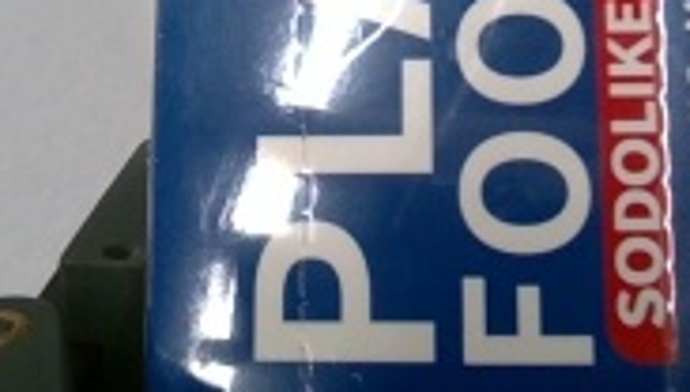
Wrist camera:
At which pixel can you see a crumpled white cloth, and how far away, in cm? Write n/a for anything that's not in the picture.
n/a

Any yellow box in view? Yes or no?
no

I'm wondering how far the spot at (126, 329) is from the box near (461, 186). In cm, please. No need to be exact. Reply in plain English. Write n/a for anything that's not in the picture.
Roughly 4 centimetres in a straight line.

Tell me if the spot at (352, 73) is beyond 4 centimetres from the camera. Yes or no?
yes

